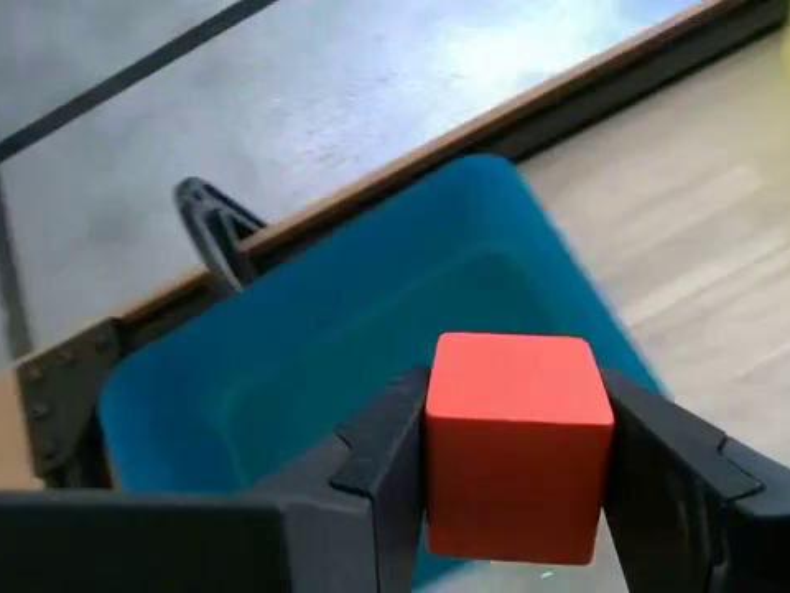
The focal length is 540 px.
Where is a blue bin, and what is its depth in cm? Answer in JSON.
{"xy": [450, 262], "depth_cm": 25.8}
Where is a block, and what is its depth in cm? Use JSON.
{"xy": [515, 410], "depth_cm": 8.3}
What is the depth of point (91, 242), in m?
1.398
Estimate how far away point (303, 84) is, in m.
1.395
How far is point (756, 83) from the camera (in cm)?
25.3
